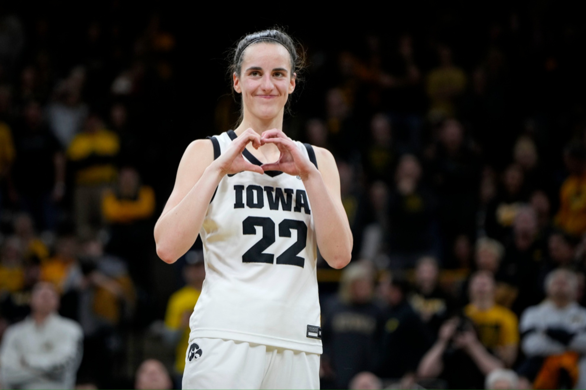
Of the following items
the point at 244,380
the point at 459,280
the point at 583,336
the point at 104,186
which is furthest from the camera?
the point at 104,186

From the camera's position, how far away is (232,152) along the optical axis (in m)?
5.88

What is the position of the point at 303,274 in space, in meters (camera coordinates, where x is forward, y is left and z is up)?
(6.13, -0.04, -0.32)

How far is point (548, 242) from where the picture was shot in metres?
17.0

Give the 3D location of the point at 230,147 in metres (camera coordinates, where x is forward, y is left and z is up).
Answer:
(5.91, 0.24, 0.18)

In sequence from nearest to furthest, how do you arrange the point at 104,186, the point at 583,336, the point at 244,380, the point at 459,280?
the point at 244,380 → the point at 583,336 → the point at 459,280 → the point at 104,186

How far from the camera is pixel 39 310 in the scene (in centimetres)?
1653

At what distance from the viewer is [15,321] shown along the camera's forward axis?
18.0 meters

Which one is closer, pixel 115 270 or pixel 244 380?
pixel 244 380

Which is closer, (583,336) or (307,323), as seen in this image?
(307,323)

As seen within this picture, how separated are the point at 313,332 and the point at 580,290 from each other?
34.8ft

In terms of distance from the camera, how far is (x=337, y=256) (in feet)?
20.4

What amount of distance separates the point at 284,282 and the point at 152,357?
11784 millimetres

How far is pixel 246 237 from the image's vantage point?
6.05m

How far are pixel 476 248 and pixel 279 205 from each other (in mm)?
11696

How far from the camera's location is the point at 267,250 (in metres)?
6.04

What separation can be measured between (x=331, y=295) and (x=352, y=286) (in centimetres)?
218

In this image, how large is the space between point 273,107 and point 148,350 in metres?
11.5

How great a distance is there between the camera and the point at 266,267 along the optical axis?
236 inches

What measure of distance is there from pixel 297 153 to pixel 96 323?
1205 cm

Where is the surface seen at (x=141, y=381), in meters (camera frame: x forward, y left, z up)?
(14.37, 1.40, -1.74)

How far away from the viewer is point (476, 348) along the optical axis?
14711mm

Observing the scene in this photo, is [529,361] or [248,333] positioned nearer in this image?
[248,333]
